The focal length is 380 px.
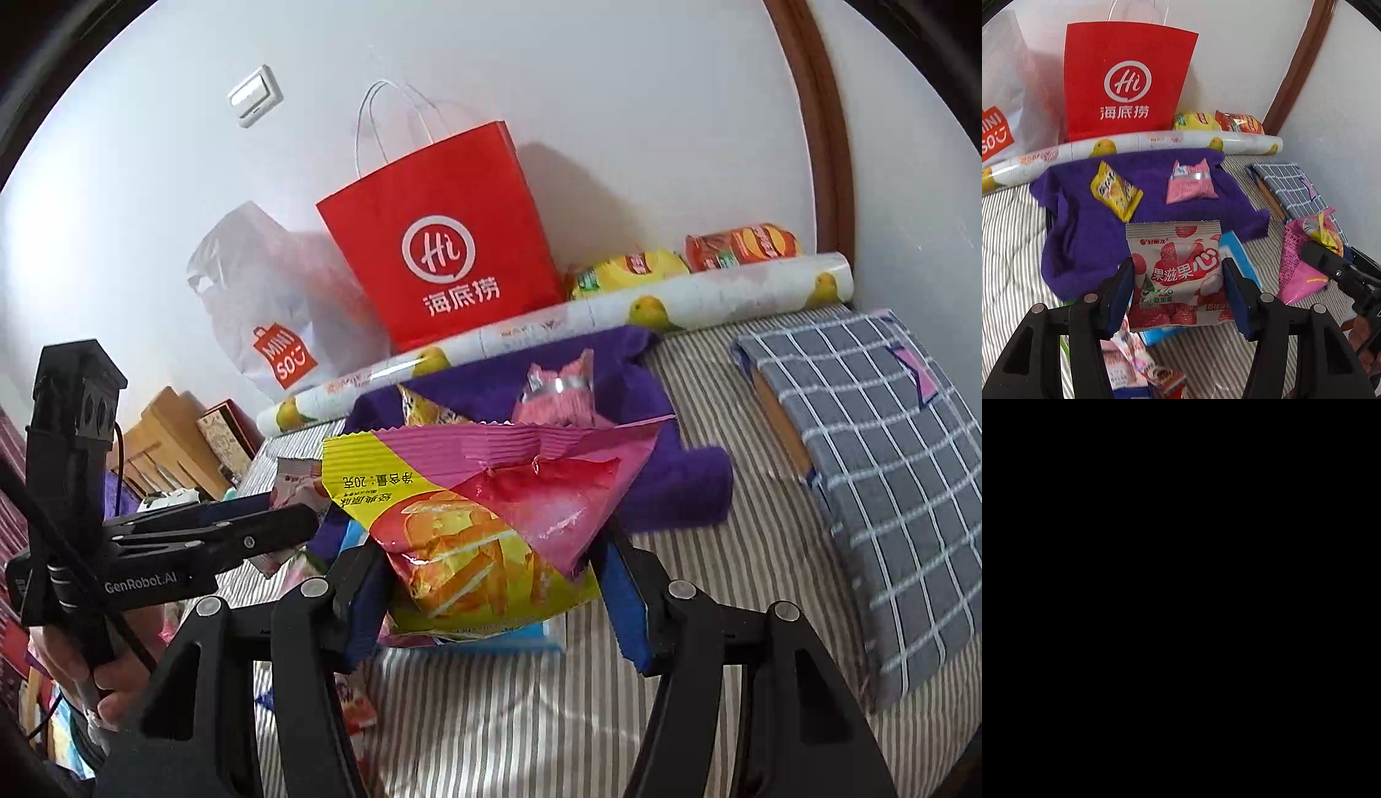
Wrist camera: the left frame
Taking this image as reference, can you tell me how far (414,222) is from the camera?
1.215 ft

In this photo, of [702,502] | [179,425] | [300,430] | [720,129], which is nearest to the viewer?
[702,502]

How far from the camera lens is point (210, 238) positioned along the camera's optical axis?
321 mm

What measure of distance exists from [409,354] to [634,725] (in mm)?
425

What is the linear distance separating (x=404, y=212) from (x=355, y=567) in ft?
1.276

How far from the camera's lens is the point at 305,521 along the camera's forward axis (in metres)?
0.159

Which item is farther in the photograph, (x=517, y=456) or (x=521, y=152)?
(x=521, y=152)

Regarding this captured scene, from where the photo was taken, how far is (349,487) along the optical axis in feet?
0.329

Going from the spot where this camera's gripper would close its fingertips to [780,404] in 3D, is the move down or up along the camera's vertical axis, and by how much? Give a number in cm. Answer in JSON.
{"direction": "up", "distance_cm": 4.7}

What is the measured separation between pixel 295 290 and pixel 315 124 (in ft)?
0.889

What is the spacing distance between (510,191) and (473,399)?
0.764ft

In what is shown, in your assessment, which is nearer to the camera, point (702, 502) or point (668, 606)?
point (668, 606)

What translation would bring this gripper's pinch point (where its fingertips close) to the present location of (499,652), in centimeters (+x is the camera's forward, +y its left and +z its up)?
(8.2, 0.1, -11.5)

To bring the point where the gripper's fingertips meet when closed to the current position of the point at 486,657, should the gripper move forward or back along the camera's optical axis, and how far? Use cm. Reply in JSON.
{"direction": "forward", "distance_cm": 8.7}

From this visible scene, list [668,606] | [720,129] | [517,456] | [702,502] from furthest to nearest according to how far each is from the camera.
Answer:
[720,129] > [702,502] > [517,456] > [668,606]

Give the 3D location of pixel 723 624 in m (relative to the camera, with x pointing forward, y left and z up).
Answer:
(0.059, -0.046, -0.042)

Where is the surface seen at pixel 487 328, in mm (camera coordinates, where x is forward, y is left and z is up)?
(418, 13, 102)

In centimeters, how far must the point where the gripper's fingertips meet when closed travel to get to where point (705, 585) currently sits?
16.6

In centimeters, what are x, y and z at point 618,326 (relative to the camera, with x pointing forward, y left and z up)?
(37.5, -12.4, 9.5)

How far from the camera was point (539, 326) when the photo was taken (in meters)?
0.395

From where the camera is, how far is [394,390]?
0.447m

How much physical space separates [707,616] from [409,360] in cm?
41.7

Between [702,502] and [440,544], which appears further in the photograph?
[702,502]

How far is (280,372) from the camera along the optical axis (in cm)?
49.2

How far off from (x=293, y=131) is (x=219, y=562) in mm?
592

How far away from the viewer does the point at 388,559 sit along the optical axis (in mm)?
91

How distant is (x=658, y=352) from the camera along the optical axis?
0.384 meters
